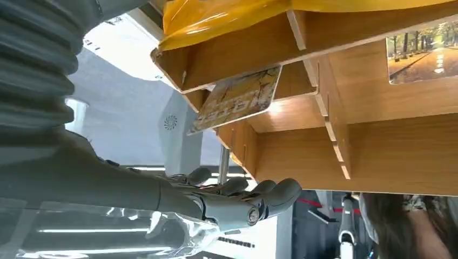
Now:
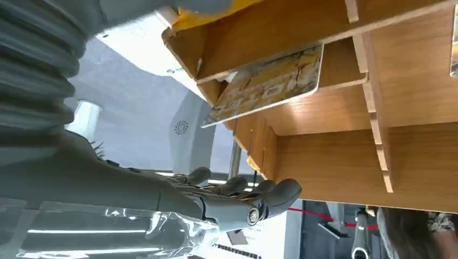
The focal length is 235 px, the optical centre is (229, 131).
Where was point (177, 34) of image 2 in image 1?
[163, 53]
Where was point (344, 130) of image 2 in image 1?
[313, 127]
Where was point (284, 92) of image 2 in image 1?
[248, 108]
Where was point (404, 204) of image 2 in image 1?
[359, 188]
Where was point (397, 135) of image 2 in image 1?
[355, 129]
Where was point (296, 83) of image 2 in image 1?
[257, 101]
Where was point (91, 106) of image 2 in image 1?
[76, 102]
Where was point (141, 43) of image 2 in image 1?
[130, 55]
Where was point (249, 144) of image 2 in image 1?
[231, 142]
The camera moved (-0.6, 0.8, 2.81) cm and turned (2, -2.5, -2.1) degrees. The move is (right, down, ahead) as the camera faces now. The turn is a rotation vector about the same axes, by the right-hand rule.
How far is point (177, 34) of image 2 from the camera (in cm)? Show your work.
Same point in image 1: (163, 53)
Lens distortion: small
Without the rotation = (163, 53) rotated by (-2, 2.5, 2.1) degrees = (177, 61)
Shift in y = 61 - 34 = 27 px
Pixels from centre = 61 - 131 = -70 px
Depth = (focal length * move down - pixels from centre * move ahead) / shift = (235 * 0.8 - (-70) * 2.81) / 27 = (188 - (-196.7)) / 27 = 384.7 / 27 = 14.2 cm
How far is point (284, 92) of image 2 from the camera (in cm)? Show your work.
Same point in image 1: (248, 108)
Lens distortion: small
Without the rotation = (248, 108) rotated by (-2, 2.5, 2.1) degrees = (259, 117)
Shift in x = 259 - 284 = -25 px
Pixels from centre = 259 - 229 = 30 px
Depth = (focal length * move right - pixels from centre * move ahead) / shift = (235 * (-0.6) - 30 * 2.81) / (-25) = (-141 - 84.3) / (-25) = -225.3 / (-25) = 9.0 cm
